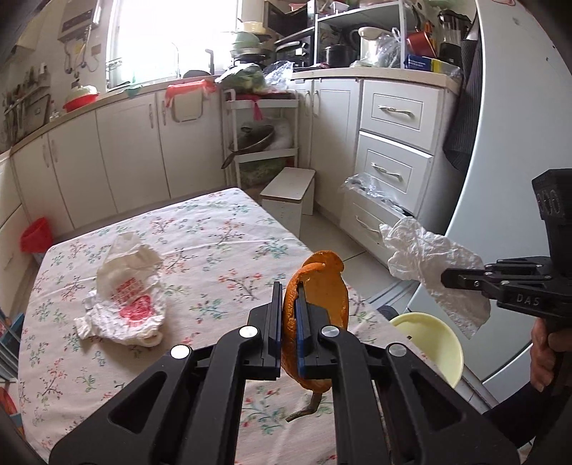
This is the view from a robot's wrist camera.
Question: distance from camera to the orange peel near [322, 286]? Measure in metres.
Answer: 0.134 m from the camera.

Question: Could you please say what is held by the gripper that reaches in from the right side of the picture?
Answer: It is a crumpled, whitish, translucent plastic bag or wrapper.

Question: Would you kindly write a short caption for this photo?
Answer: Robot grippers handle scraps and wrappers in a bright home kitchen.

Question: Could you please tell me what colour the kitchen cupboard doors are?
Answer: White

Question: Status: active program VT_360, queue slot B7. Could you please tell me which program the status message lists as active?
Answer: VT_360

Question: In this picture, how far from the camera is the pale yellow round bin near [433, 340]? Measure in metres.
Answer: The depth is 0.387 m.

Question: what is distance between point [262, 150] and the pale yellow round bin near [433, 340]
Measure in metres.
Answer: That's roughly 1.089 m.

